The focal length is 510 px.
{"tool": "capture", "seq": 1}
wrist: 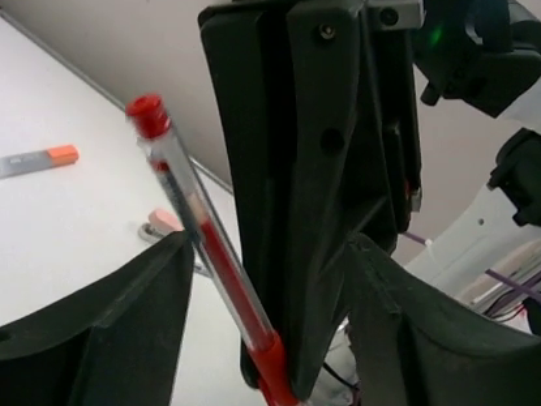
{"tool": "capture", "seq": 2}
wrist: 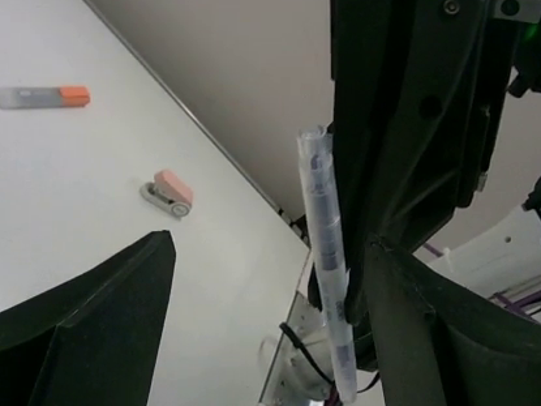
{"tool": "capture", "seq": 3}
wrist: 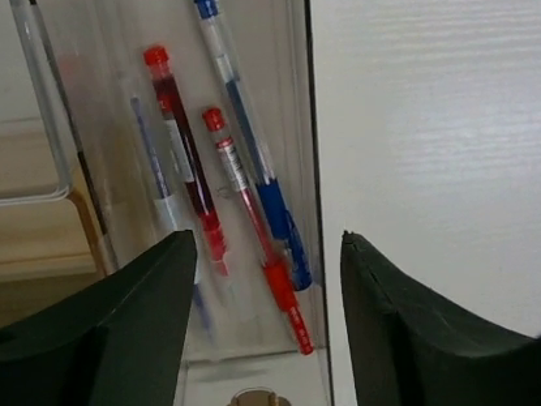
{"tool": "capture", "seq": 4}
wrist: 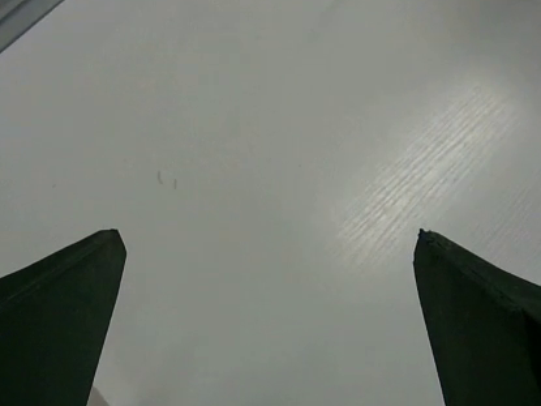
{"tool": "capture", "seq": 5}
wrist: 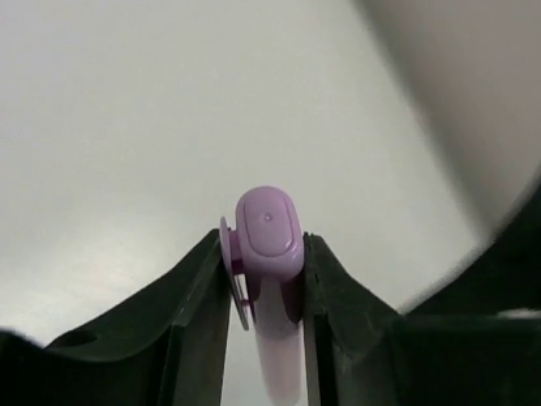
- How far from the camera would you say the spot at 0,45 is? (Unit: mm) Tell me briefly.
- Estimated at 429 millimeters.
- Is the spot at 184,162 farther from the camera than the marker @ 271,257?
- yes
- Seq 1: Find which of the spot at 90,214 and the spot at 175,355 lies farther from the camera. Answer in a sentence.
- The spot at 90,214 is the more distant one.
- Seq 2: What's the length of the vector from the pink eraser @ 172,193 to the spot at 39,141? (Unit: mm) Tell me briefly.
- Somewhere around 160 millimeters.
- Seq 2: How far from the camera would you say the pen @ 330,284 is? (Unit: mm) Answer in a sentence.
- It's about 179 millimeters away.
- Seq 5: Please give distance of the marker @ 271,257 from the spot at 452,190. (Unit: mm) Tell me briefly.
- Best guess: 659 millimeters.
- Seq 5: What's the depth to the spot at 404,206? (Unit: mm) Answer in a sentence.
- It's 655 millimeters away.
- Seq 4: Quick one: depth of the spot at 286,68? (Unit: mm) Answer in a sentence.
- I'd say 492 millimeters.
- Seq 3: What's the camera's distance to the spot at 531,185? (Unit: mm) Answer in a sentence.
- The depth is 246 millimeters.
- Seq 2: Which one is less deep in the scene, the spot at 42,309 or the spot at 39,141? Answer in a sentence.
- The nearer one is the spot at 42,309.
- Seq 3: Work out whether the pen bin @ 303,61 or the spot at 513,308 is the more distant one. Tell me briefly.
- The spot at 513,308, by depth.
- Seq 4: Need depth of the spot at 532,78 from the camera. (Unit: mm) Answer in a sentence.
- The depth is 470 millimeters.
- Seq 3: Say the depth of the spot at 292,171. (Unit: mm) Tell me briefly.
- Maybe 235 millimeters.
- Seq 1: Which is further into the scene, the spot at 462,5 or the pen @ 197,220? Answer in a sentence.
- I'd go with the spot at 462,5.
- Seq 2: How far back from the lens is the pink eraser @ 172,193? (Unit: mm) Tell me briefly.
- About 632 millimeters.
